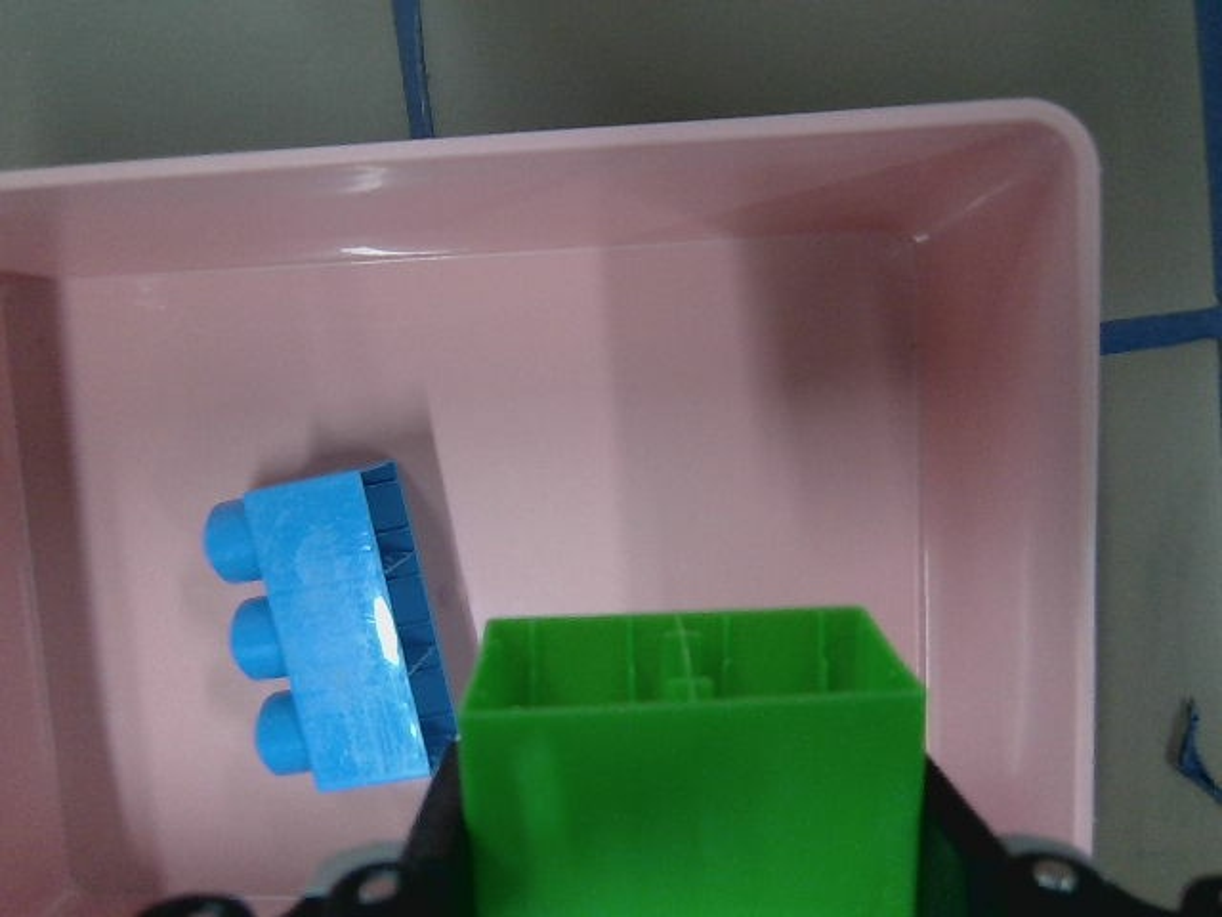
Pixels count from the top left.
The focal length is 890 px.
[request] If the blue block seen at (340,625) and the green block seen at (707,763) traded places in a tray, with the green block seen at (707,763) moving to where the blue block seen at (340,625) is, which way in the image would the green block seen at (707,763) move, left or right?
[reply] Left.
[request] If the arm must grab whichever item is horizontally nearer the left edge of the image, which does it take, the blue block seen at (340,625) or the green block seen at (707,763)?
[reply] The blue block.
